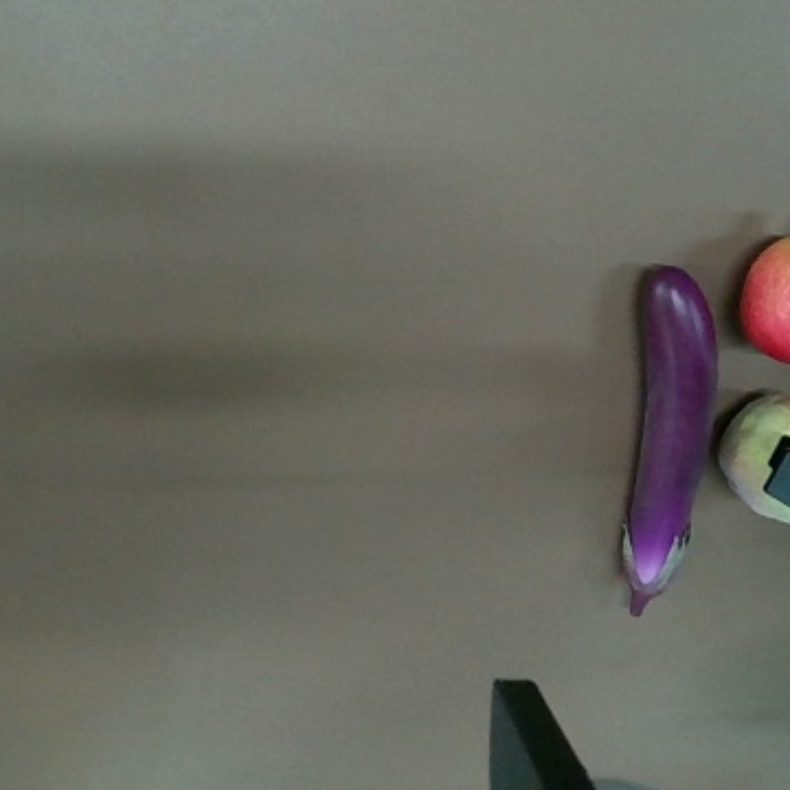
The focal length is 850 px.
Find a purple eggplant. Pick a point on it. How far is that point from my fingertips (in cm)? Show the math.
Where the fingertips would meet: at (243, 697), depth ≈ 16.4 cm
Purple eggplant: at (681, 350), depth ≈ 49.2 cm
Forward = object depth - fingertip depth = 49.2 - 16.4 = 32.8 cm
Right of the fingertips ≈ 23.4 cm
Down from the fingertips ≈ -7.7 cm
Straight-line distance = √(forward² + right² + down²) = √(32.8² + 23.4² + (-7.7)²) = 41.0 cm
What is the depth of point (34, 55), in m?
0.41
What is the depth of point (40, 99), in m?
0.41
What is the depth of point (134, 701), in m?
0.55
